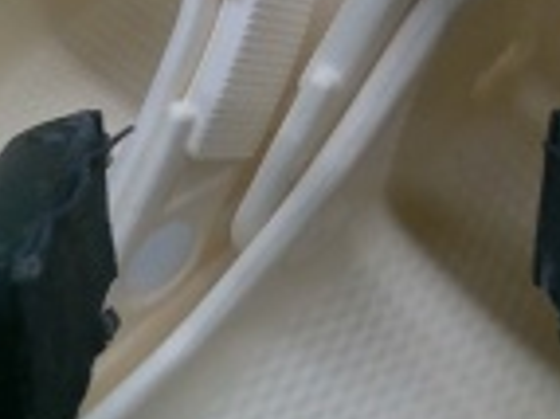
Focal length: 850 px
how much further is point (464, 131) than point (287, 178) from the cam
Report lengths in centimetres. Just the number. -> 3.8
